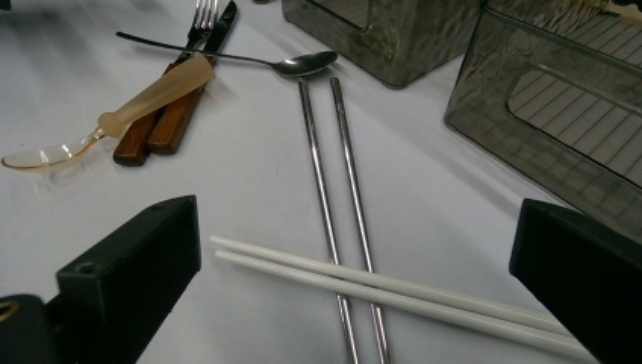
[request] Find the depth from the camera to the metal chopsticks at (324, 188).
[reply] roughly 7 in
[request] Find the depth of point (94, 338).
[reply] roughly 2 in
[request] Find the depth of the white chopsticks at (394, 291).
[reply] roughly 6 in
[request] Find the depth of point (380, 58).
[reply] roughly 9 in
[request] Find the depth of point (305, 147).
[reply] roughly 8 in
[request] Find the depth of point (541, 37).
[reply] roughly 6 in
